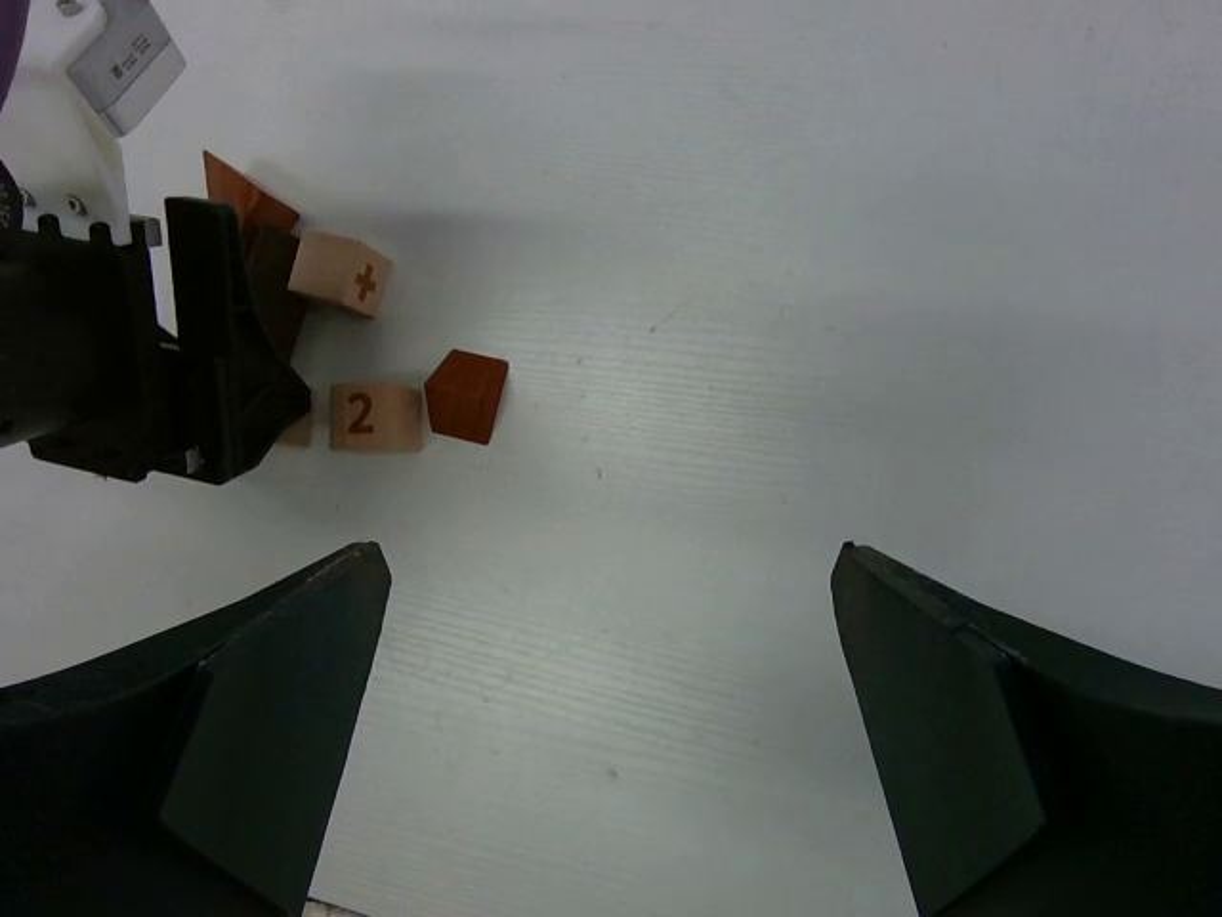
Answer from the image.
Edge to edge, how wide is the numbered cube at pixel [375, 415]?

About 3.9 cm

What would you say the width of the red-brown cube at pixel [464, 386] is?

About 3.2 cm

